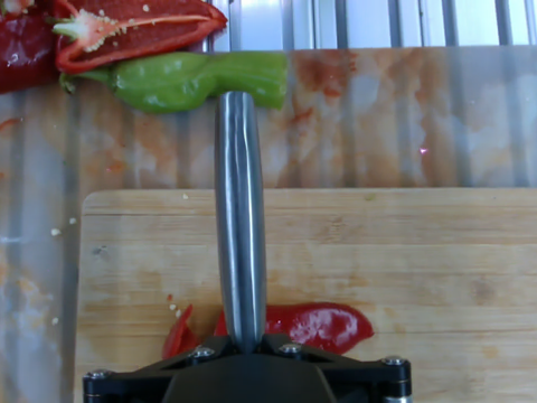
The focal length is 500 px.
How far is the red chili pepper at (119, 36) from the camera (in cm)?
35.1
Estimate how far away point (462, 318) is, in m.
0.334
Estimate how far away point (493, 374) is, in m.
0.328
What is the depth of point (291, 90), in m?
0.374
